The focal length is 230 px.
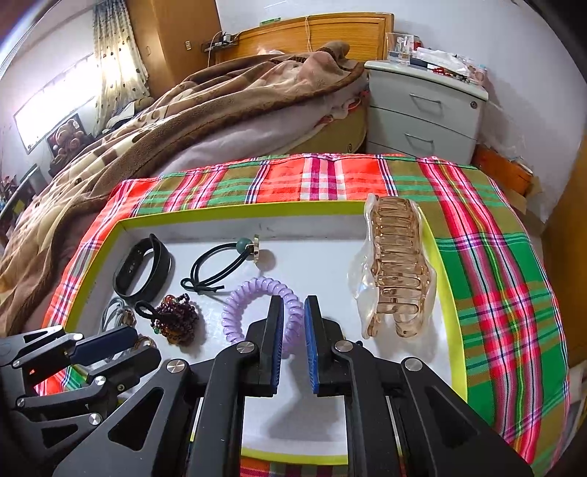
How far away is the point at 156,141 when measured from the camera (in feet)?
1.247

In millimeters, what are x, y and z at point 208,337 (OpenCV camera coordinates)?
(-54, 59, 131)

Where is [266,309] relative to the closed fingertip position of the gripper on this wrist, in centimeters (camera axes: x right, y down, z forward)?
(-1.8, 0.4, 1.2)

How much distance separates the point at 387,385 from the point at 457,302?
0.105 m

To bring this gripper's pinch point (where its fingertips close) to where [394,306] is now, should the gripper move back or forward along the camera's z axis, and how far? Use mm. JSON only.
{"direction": "back", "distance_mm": 39}

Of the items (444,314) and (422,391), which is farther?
(444,314)

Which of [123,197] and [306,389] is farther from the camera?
[123,197]

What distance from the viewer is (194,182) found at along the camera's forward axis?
25.4 centimetres

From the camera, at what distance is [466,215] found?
0.164 meters

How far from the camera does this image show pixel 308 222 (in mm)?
163

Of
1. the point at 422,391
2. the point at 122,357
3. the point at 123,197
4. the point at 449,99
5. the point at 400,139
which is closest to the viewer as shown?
the point at 422,391

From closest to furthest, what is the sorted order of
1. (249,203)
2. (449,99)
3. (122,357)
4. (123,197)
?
(122,357) < (249,203) < (123,197) < (449,99)

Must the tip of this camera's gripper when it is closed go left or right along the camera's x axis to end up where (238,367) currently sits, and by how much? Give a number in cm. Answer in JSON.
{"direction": "left", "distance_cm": 1.9}

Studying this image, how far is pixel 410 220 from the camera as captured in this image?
0.369ft

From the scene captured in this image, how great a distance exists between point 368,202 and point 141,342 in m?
0.183

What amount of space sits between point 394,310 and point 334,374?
0.042 meters

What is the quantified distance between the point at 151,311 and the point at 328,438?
122 millimetres

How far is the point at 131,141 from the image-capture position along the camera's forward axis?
21.80 inches

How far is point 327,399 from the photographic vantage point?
0.101 meters

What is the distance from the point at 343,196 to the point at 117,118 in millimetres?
2371

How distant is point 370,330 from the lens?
94mm

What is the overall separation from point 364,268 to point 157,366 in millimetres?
136

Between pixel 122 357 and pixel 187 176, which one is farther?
pixel 187 176

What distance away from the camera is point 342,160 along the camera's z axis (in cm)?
23.1

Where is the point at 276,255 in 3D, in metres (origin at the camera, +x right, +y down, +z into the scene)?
(-0.012, 0.007, 0.166)

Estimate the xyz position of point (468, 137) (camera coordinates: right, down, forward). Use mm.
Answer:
(528, -326, 460)

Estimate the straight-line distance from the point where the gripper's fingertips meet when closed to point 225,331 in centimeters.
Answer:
4.5
